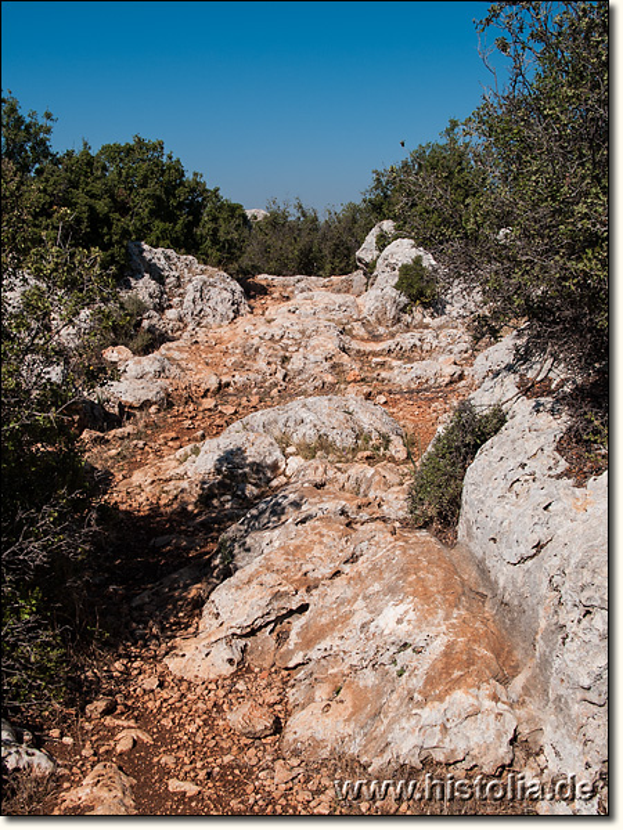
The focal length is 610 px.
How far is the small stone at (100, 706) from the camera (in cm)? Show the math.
Edge pixels: (85, 714), (116, 702)
Real size ≈ 33.0 cm
Apparent size = √((116 − 85)² + (714 − 702)²) = 33 px
Depth = focal length × real size / apparent size = 610 × 33.0 / 33 = 610.0 cm
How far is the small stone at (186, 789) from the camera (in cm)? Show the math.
Edge pixels: (166, 783), (200, 791)
Real size ≈ 28.8 cm
Apparent size = √((200 − 166)² + (791 − 783)²) = 35 px
Depth = focal length × real size / apparent size = 610 × 28.8 / 35 = 501.9 cm
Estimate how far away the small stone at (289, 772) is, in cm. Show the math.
Edge pixels: (274, 770), (304, 770)
Real size ≈ 25.8 cm
Apparent size = 304 − 274 = 30 px
Depth = focal length × real size / apparent size = 610 × 25.8 / 30 = 524.6 cm
